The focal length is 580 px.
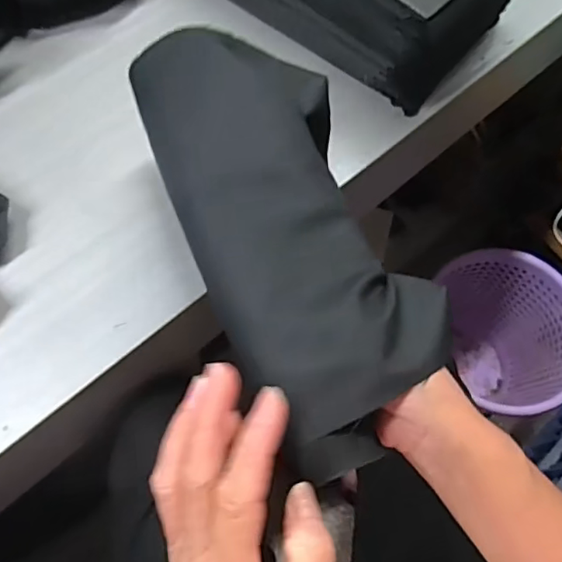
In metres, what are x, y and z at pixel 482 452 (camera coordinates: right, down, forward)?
(0.116, 0.099, 0.337)

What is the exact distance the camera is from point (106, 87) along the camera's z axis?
0.531 metres

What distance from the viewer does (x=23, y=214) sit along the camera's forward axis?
484mm

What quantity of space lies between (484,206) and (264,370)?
2.791ft

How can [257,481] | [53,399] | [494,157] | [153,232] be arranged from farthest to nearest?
[494,157]
[153,232]
[53,399]
[257,481]

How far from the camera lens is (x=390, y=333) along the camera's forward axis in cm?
33.9

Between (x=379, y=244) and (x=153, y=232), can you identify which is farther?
(x=379, y=244)

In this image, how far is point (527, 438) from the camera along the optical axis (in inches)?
44.02

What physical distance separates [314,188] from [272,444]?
0.187m

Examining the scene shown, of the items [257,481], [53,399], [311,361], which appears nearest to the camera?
[257,481]

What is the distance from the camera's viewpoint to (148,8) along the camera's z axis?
0.570 metres

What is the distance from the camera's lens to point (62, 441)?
54.6 centimetres

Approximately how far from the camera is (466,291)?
1.064 metres

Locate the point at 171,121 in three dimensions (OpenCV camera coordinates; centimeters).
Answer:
(-7.3, -10.7, 39.3)

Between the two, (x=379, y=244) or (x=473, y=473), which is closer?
(x=473, y=473)

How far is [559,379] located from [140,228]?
824mm

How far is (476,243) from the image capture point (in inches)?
43.61

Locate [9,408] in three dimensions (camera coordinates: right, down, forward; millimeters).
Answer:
(-196, 92, 422)

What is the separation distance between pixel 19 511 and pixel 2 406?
21.42 inches

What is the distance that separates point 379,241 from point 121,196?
62.5cm

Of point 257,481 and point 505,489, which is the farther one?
point 505,489

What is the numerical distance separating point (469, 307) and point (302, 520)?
0.888 metres

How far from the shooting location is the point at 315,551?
271 mm
